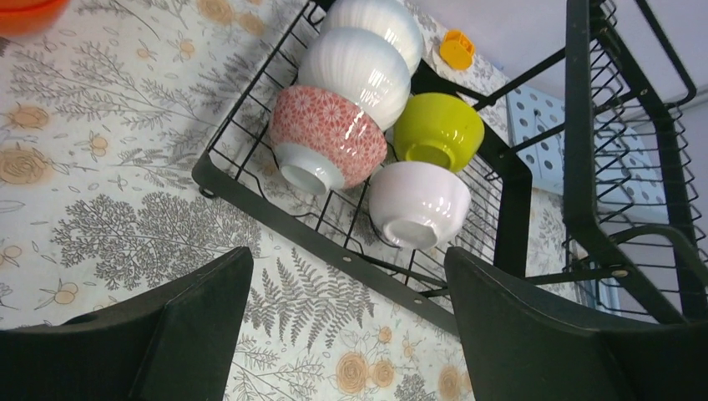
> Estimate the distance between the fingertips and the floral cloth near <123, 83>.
The gap is 285 mm.
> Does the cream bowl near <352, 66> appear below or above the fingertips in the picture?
The cream bowl near <352, 66> appears above the fingertips in the picture.
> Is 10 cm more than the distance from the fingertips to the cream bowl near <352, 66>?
nope
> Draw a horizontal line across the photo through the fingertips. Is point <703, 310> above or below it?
In the photo, point <703, 310> is below the fingertips.
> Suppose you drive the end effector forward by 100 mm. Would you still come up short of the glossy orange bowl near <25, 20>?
yep
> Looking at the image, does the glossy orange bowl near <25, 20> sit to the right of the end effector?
nope
